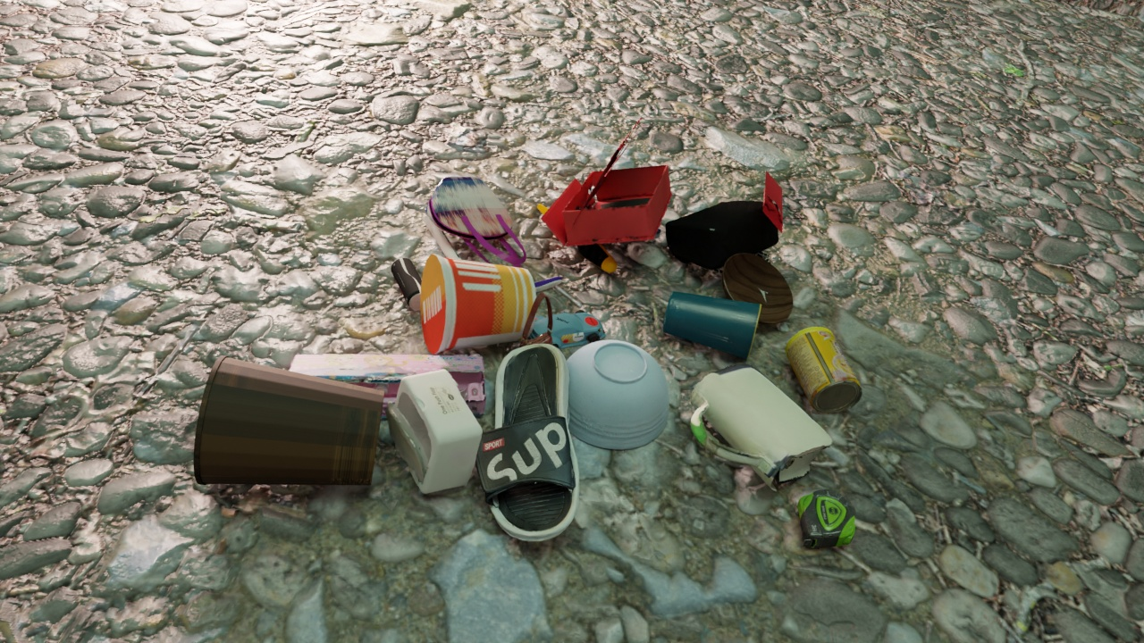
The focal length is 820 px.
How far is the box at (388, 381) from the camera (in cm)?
96.3
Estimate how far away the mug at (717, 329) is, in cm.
111.6
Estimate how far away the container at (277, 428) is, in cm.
85.6
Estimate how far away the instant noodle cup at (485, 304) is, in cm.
104.5
